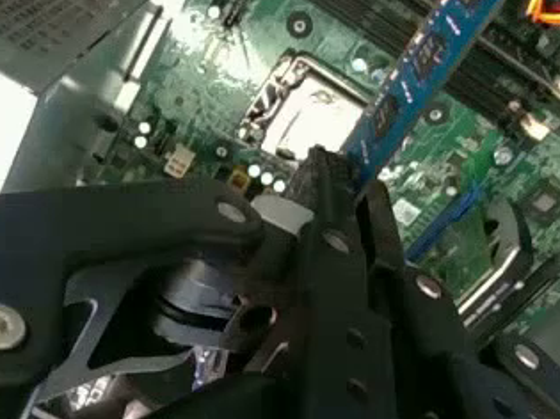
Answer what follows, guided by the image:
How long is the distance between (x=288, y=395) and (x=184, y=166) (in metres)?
0.285

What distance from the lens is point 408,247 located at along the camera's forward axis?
373mm

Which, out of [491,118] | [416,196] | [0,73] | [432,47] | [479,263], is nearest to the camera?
[432,47]

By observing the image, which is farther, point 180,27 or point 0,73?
point 180,27

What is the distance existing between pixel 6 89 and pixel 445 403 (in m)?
0.154

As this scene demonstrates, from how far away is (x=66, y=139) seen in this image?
277 mm

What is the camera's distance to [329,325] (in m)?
0.095

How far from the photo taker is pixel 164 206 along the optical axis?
0.108m

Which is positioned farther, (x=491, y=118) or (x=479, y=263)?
(x=491, y=118)

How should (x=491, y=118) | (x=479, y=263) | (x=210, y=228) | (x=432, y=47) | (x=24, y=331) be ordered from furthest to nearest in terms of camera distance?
(x=491, y=118) → (x=479, y=263) → (x=432, y=47) → (x=210, y=228) → (x=24, y=331)

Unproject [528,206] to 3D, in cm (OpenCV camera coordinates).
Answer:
(12.4, -0.1, 35.0)

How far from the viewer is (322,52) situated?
0.326m

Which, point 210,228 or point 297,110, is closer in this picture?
point 210,228

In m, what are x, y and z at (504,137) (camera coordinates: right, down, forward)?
(0.106, -0.034, 0.334)

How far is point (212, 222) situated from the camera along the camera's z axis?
111mm

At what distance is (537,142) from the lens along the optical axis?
1.091 ft

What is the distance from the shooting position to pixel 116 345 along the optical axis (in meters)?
0.108

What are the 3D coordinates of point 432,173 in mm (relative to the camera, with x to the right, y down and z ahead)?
(76, -18, 349)

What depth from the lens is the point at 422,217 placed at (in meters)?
0.362

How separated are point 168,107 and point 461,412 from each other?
0.923ft

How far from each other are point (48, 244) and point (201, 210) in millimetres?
29

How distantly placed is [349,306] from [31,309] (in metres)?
0.045
